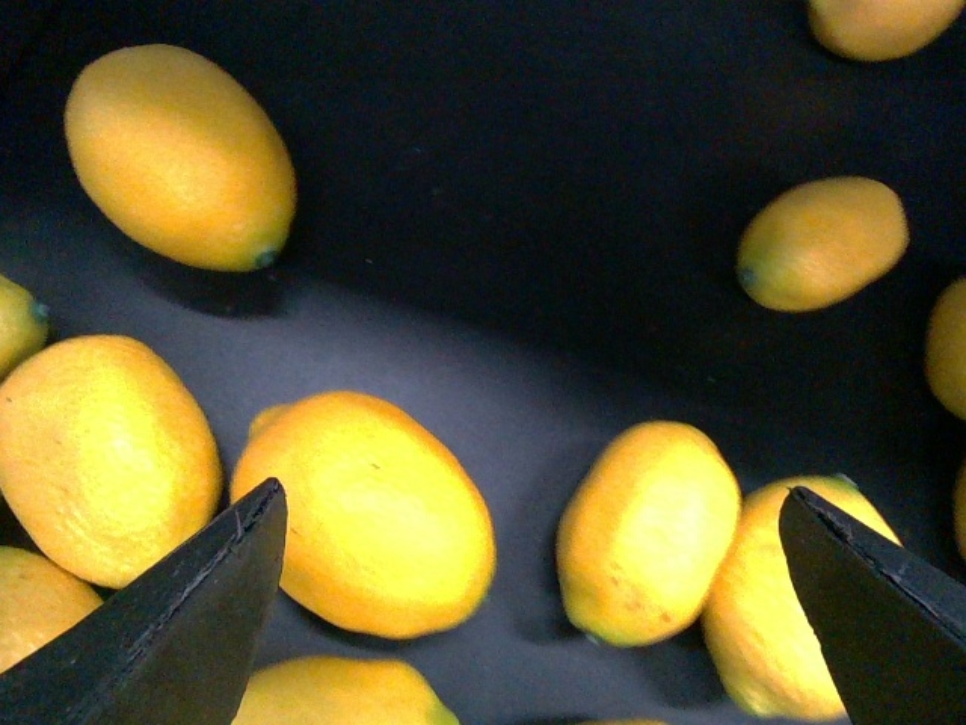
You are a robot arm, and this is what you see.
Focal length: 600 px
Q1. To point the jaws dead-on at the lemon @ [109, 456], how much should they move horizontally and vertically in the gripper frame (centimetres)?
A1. 11.2 cm left, then 3.4 cm down.

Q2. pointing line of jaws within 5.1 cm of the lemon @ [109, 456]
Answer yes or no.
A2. No.

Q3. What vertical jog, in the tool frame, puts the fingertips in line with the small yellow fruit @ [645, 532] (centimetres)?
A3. 7.0 cm down.

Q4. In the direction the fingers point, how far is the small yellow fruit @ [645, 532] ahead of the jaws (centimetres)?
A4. About 6.3 cm.

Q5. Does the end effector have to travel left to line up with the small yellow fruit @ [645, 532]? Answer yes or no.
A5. No.

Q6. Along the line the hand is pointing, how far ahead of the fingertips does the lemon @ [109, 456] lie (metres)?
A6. About 0.055 m.

